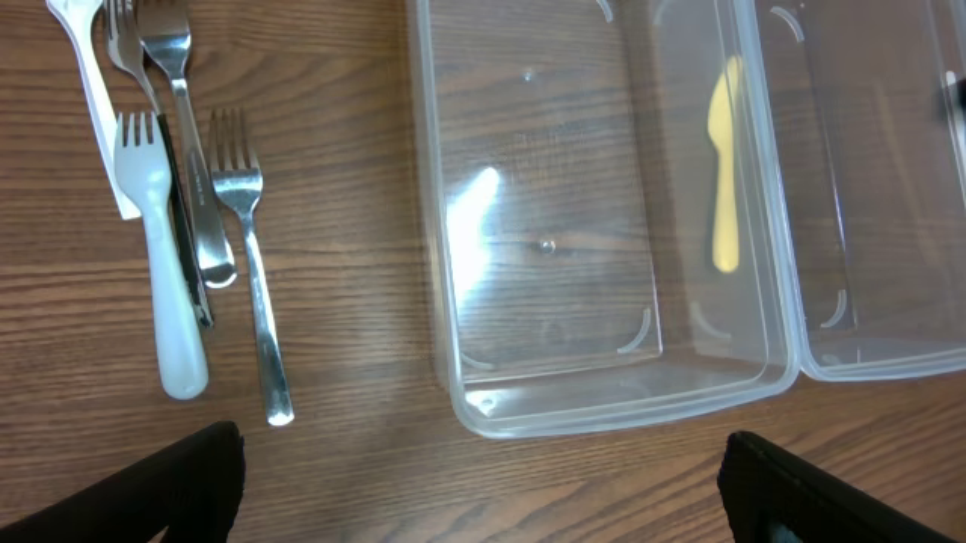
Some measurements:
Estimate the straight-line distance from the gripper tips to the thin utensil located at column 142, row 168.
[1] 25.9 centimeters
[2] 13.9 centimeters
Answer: [1]
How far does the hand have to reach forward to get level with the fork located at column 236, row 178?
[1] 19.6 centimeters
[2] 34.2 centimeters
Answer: [1]
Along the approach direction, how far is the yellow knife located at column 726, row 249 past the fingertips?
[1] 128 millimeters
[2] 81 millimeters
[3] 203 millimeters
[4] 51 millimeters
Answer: [3]
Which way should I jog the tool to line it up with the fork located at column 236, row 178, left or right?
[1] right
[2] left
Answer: [2]
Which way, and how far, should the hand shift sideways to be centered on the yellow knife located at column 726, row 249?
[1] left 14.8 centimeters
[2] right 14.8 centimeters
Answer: [2]
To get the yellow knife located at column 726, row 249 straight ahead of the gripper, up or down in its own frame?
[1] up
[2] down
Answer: [2]
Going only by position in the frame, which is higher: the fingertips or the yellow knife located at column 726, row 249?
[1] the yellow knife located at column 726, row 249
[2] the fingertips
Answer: [1]
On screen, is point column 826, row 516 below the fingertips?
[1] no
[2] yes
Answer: [2]
